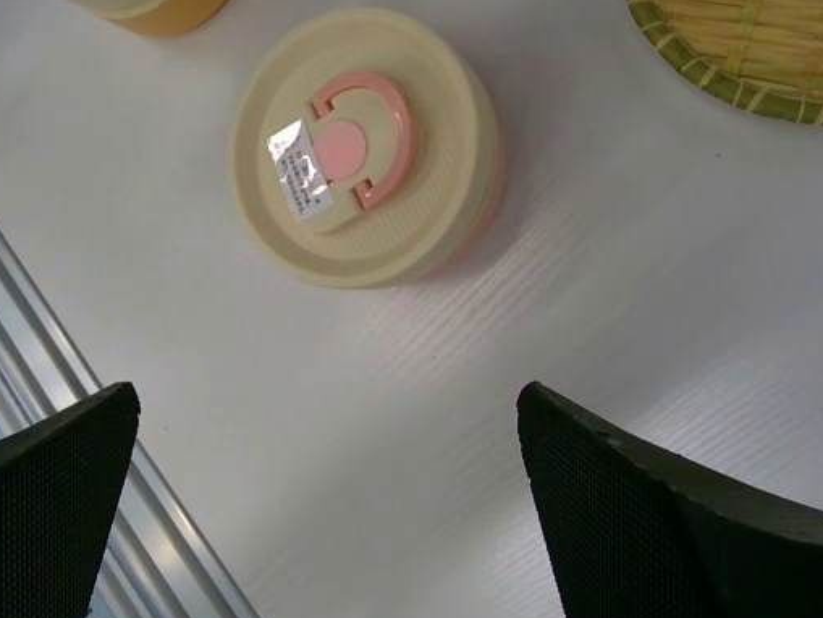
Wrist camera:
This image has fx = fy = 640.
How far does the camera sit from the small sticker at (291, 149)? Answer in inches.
It's 10.6 in away.
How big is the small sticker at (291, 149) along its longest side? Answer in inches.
around 1.6 in
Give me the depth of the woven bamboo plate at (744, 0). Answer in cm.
It's about 25.0 cm away.
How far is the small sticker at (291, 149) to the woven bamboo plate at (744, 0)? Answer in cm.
Approximately 19.1 cm.
